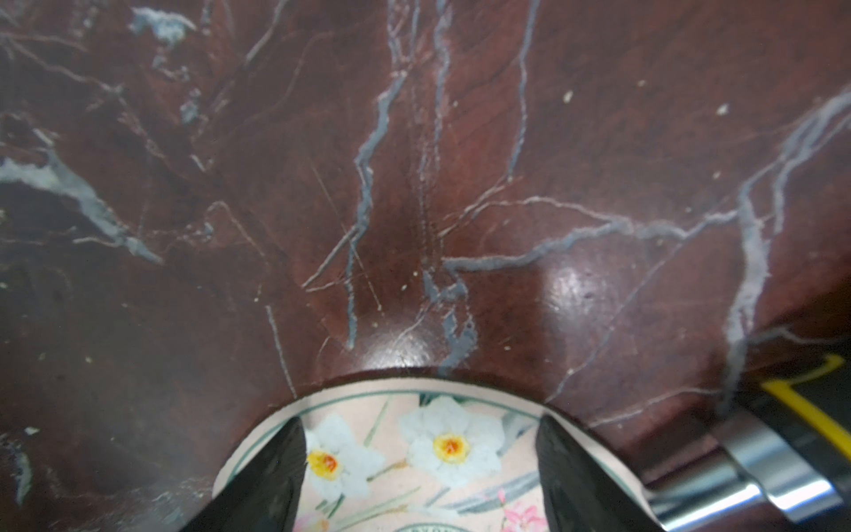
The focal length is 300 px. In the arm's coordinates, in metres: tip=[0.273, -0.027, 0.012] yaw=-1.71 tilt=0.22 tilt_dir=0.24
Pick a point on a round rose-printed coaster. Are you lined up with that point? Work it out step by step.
Round rose-printed coaster: at (423, 459)
Where the gripper would land: (420, 423)
Gap right in the image: about 0.001 m
Gap up in the image: about -0.013 m
Image right, in the arm's axes = (cos(yaw), sin(yaw)) = (cos(-1.71), sin(-1.71)) = (-0.139, -0.990)
Image up, in the arm's axes = (-sin(yaw), cos(yaw)) = (0.990, -0.139)
Move = gap right * image right + gap up * image up = 0.001 * (-0.139, -0.990) + (-0.013) * (0.990, -0.139) = (-0.013, 0.001) m
New position = tip + move = (0.273, -0.027) + (-0.013, 0.001) = (0.260, -0.026) m
Distance to move = sqrt((-0.013)^2 + 0.001^2) = 0.013 m
Lined up (within 0.02 m)? 0.013 < 0.02, so yes
